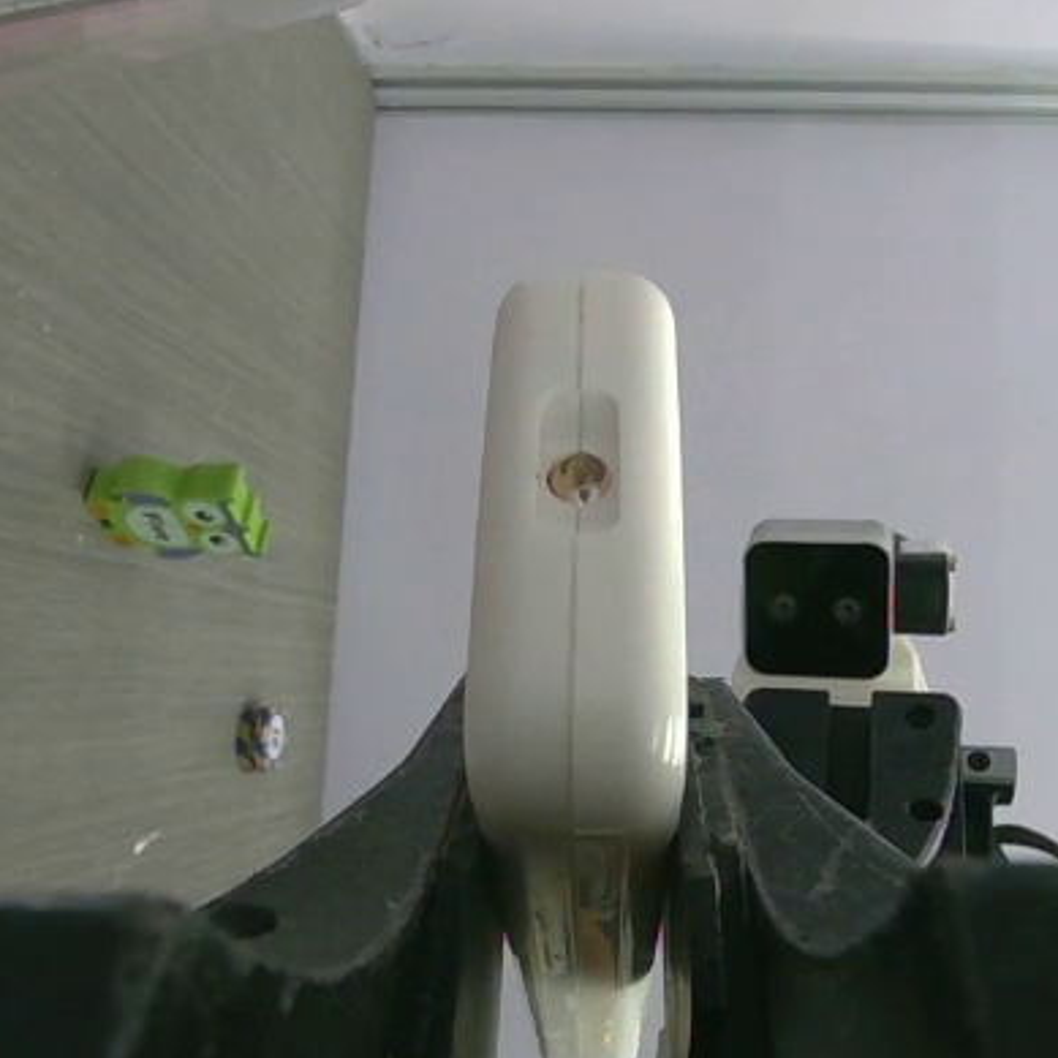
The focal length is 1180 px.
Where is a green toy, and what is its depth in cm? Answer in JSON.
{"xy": [178, 512], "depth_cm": 51.0}
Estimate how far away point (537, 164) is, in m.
0.951
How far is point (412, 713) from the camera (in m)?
0.888
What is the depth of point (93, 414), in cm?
51.6
